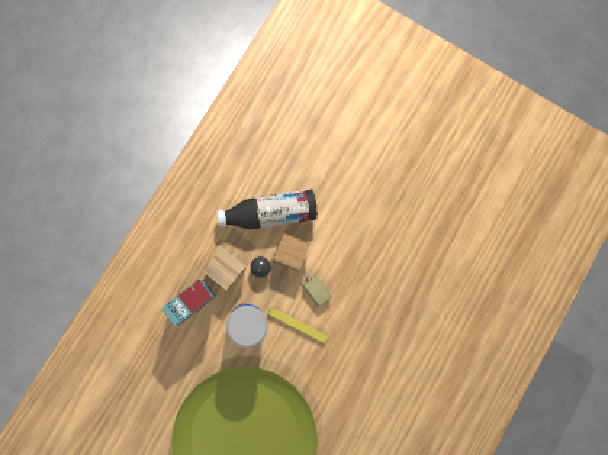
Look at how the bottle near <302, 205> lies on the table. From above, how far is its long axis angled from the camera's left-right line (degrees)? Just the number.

10

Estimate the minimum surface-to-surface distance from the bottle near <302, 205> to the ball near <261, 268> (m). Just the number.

0.051

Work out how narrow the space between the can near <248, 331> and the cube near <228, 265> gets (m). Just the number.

0.034

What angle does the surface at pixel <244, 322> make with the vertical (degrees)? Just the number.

90

